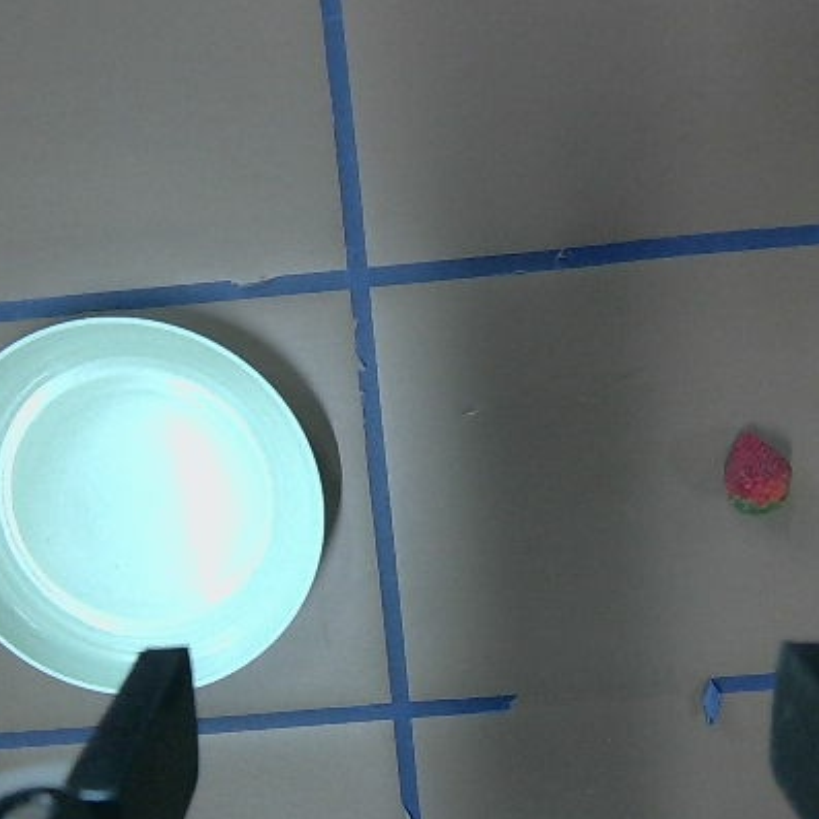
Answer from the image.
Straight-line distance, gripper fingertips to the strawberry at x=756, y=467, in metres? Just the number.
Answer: 0.349
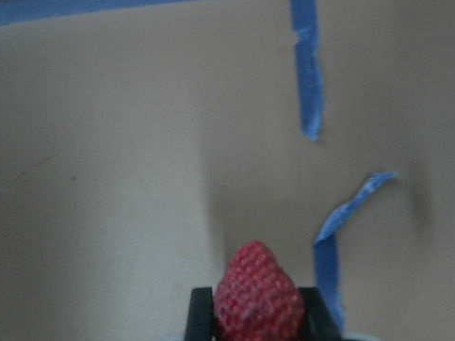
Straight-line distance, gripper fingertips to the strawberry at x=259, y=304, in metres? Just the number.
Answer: 0.028
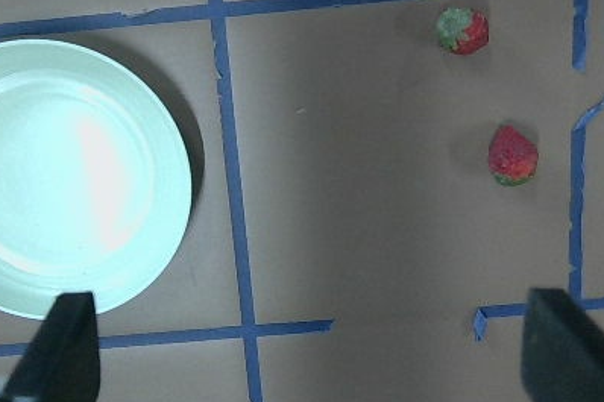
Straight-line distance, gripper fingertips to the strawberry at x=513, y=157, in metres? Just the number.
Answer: 0.343
